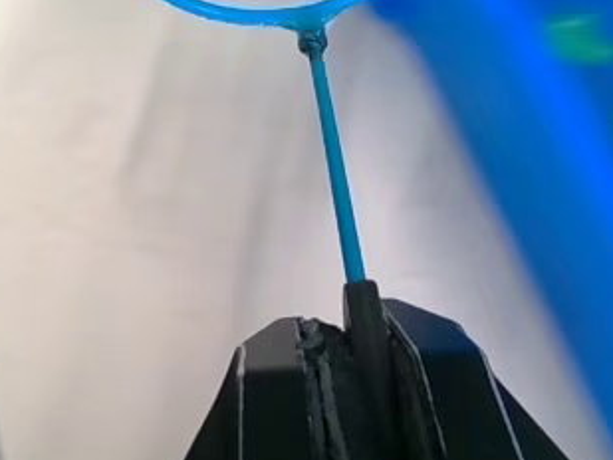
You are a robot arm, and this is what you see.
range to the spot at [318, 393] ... 7 centimeters.
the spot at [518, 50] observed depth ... 20 centimeters.
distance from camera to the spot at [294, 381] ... 7 centimeters.
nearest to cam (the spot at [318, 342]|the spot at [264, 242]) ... The spot at [318, 342].
